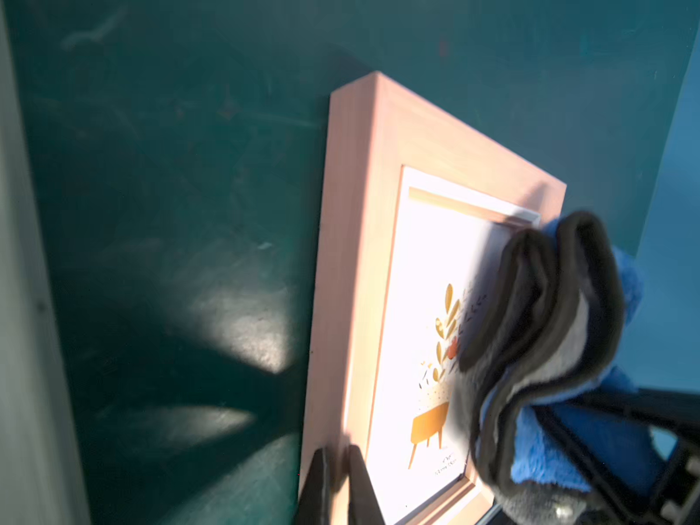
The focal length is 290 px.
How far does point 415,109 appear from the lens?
83 mm

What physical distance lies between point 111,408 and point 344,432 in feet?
0.194

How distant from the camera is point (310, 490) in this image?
7.1 cm

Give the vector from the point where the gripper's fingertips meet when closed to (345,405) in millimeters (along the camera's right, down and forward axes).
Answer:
(2, -15, -11)

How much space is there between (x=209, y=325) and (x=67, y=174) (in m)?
0.042

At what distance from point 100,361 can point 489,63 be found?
0.165 metres

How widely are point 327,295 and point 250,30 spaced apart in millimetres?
66

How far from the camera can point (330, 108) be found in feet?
0.284

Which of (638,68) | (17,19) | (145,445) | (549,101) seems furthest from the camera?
(638,68)

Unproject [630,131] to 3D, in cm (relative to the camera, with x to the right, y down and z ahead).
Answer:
(23.8, -10.4, 26.2)

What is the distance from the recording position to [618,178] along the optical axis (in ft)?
0.886

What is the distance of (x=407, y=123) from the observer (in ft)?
0.270

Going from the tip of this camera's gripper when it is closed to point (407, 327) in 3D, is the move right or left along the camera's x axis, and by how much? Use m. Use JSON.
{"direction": "right", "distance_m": 0.025}

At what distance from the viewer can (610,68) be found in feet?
0.679

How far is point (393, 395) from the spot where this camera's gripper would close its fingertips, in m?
0.030

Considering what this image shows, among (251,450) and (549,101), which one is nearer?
(251,450)

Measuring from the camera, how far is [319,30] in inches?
3.18

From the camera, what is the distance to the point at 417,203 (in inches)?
3.98

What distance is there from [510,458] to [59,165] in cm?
18.1

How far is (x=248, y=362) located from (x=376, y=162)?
65mm

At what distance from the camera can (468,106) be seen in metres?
0.126

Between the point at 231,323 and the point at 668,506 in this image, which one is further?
the point at 668,506

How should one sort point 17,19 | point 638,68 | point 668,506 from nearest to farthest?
point 17,19
point 668,506
point 638,68

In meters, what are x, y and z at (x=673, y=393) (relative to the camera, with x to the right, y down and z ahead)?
(0.147, 0.056, 0.138)

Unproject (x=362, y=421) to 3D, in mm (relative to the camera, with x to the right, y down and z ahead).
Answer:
(4, 45, 88)

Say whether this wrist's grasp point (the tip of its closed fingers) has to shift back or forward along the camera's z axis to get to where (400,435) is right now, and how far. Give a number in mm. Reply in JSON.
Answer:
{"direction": "forward", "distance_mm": 31}
